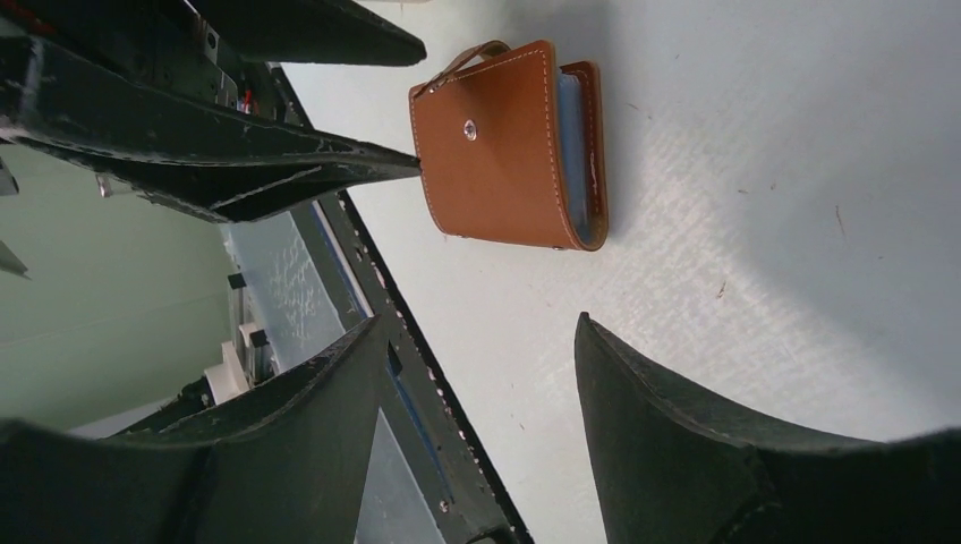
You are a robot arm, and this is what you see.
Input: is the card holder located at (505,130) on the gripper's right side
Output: Yep.
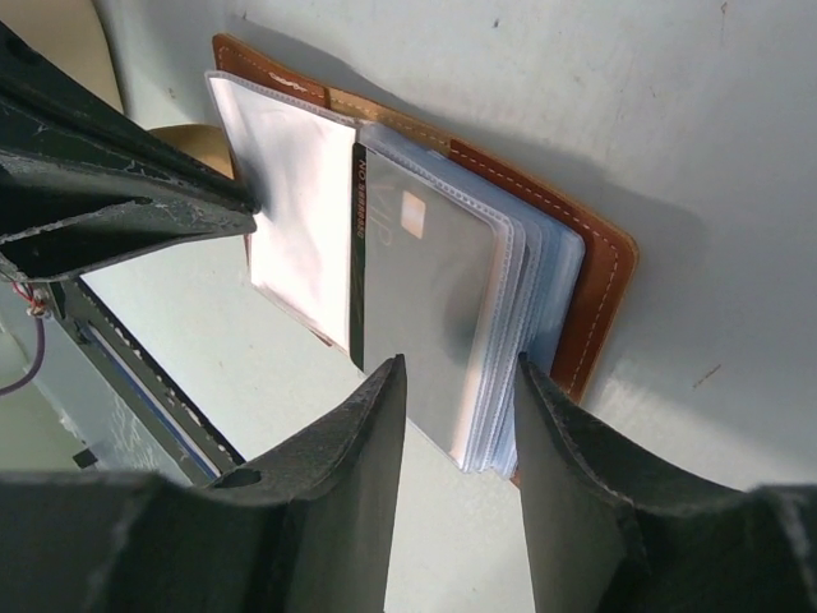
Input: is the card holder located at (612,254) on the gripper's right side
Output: Yep.
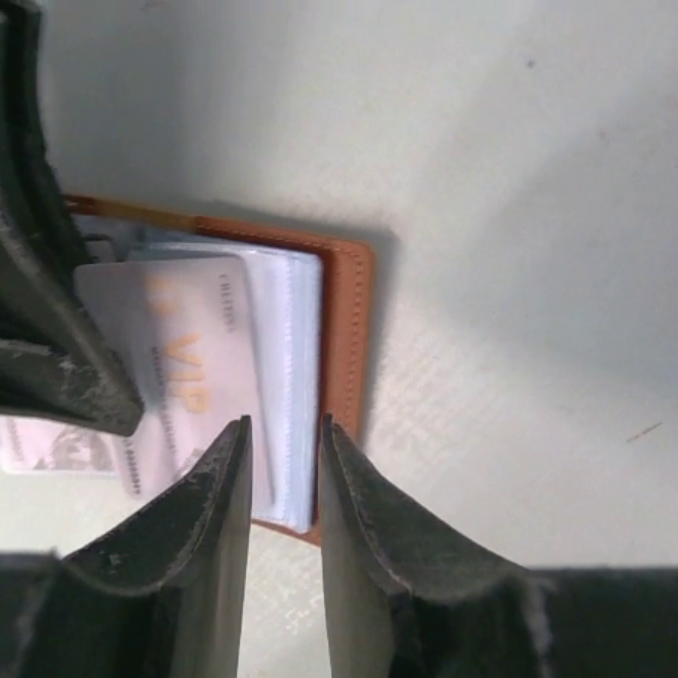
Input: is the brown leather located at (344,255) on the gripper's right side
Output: Yep.
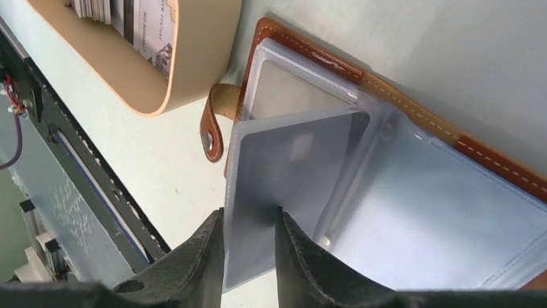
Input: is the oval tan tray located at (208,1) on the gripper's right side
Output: Nope.
